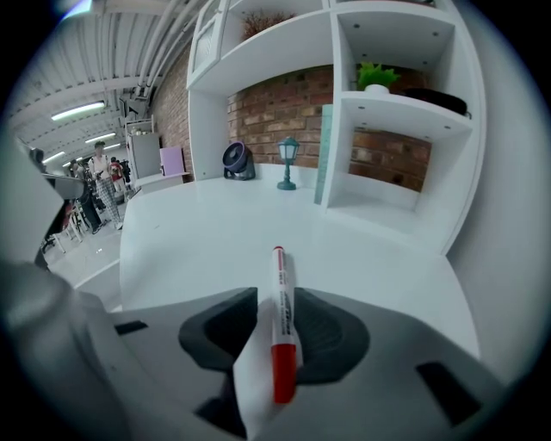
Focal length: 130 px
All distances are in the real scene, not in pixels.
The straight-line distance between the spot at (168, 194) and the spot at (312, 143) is 65.2 centimeters.
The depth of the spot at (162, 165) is 115.8 centimeters.
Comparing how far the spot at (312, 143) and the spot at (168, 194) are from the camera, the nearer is the spot at (168, 194).
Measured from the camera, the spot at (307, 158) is 55.1 centimeters away.
